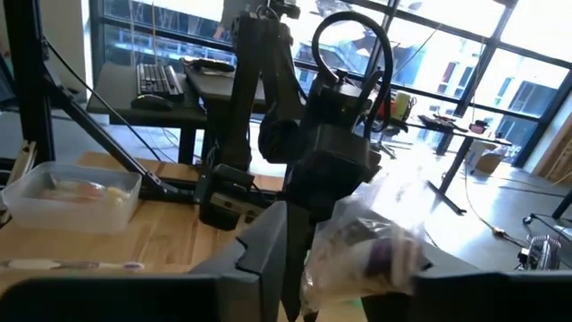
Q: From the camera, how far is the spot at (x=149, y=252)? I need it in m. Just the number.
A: 0.514
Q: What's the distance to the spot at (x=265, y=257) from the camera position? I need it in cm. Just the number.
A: 6.5
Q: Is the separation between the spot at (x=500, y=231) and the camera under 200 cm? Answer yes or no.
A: no
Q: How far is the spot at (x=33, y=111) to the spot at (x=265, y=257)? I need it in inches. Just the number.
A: 25.7
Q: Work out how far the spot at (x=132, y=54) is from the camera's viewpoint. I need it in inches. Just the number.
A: 125.8
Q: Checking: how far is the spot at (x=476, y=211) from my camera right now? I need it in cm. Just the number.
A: 292.7
